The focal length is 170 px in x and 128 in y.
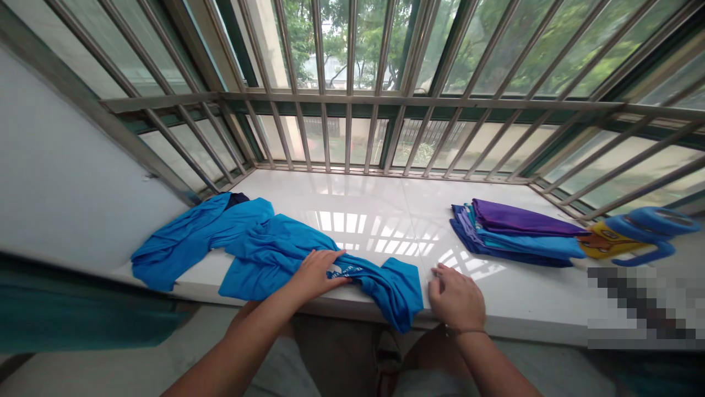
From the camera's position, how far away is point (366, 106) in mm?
665

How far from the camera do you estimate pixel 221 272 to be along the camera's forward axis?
452 millimetres

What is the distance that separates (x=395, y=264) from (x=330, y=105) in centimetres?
75.5

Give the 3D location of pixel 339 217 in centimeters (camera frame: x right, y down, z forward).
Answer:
(-6.4, 24.4, 131.0)

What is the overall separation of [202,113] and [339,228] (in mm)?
1221

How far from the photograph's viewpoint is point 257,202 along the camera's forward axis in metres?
0.671

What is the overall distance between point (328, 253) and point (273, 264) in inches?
6.07

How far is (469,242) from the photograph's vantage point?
0.527m

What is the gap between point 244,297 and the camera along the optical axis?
0.409 metres

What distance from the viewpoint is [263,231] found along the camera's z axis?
0.527 m

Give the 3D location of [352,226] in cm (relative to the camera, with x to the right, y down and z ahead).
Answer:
(4.2, 36.6, 140.1)

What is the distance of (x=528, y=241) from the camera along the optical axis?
1.574 ft

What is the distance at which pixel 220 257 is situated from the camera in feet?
1.591

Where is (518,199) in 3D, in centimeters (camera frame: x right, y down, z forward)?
(83.9, 4.1, 83.8)

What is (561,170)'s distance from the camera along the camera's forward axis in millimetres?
795

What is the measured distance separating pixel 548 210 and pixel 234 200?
4.223 ft
